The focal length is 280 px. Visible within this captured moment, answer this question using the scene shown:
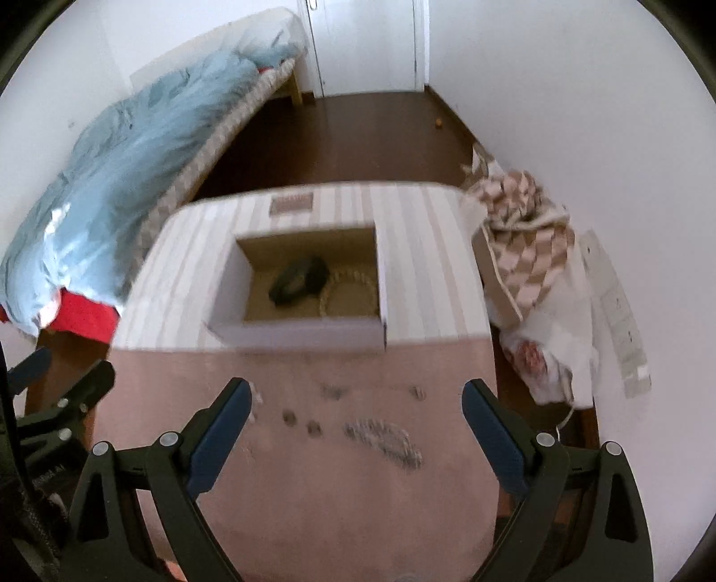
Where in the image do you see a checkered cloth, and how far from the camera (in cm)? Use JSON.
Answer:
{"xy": [523, 233], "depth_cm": 64.9}

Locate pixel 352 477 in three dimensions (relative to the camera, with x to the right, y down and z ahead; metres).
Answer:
(-0.003, 0.168, 0.232)

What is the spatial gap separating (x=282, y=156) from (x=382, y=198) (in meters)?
1.226

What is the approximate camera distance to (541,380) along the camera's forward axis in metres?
0.531

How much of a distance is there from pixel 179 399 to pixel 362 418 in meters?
0.230

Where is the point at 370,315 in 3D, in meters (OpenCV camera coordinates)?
(0.016, 0.013, 0.311)

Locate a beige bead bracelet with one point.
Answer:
[349, 291]

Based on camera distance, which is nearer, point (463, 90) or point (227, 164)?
point (463, 90)

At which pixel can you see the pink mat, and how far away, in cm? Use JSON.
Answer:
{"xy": [349, 483], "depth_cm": 22.9}

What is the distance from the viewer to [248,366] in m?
0.298

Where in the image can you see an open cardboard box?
(223, 323)

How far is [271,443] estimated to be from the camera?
0.832 ft

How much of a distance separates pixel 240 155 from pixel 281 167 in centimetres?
41.9

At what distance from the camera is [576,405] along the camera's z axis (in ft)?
1.560

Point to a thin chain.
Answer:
(333, 392)

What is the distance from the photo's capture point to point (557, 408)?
0.605 metres

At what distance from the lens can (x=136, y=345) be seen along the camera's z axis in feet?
1.064

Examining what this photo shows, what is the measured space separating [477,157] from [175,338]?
3.303 ft

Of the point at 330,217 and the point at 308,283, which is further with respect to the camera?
the point at 330,217

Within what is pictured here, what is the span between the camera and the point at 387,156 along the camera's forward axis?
1.251 metres

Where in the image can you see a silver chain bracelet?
(384, 440)

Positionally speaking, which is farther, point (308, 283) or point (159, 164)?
point (159, 164)

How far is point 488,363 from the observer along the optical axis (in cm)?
27.6
